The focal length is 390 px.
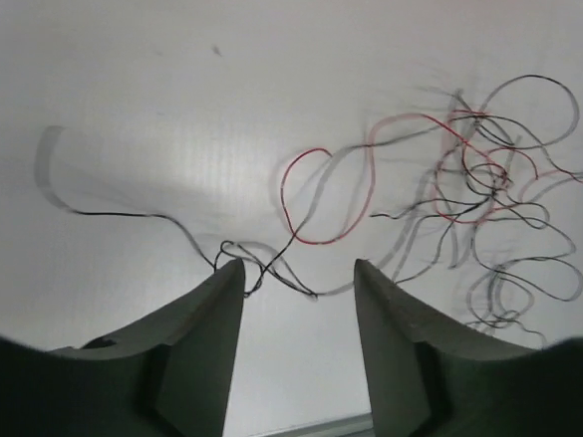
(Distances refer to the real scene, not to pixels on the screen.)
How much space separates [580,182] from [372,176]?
26.5 centimetres

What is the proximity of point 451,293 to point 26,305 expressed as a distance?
0.332 metres

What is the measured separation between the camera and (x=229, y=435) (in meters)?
0.294

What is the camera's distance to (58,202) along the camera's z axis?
22.0 cm

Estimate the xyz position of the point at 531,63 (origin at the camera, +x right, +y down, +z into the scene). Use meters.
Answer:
(0.215, -0.140, 0.346)

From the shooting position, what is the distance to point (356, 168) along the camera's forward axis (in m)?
0.295

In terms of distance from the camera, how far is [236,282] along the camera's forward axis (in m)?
0.127

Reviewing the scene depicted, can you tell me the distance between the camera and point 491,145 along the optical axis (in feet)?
1.138

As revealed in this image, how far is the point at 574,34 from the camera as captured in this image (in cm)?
35.9

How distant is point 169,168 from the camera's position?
0.791 feet

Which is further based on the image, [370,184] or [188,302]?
[370,184]

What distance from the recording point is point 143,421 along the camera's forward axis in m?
0.061

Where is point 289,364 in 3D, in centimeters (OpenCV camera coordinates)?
(-0.4, 11.5, 30.4)

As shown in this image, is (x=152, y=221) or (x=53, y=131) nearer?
(x=53, y=131)

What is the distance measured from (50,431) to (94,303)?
0.220 meters

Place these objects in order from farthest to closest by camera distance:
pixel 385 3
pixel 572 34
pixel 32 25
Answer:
pixel 572 34 → pixel 385 3 → pixel 32 25

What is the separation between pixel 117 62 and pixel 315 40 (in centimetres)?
12.6

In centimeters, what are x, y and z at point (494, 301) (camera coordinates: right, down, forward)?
(20.3, 8.4, 39.0)

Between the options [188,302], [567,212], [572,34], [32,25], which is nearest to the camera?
[188,302]

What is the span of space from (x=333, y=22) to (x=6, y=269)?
0.251m

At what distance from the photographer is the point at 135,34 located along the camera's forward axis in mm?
221

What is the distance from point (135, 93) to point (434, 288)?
0.285 m

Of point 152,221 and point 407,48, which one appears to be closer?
point 152,221
